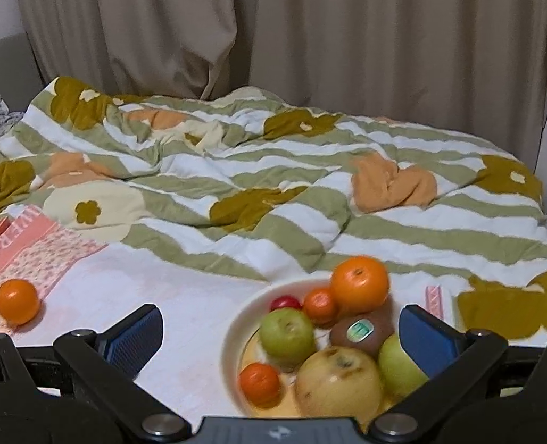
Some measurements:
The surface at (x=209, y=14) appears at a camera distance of 122 centimetres.
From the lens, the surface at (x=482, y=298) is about 55 centimetres away.
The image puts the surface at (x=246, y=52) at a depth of 138 centimetres.
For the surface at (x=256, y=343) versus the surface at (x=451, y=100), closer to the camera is the surface at (x=256, y=343).
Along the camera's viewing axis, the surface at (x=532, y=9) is 96 centimetres out.
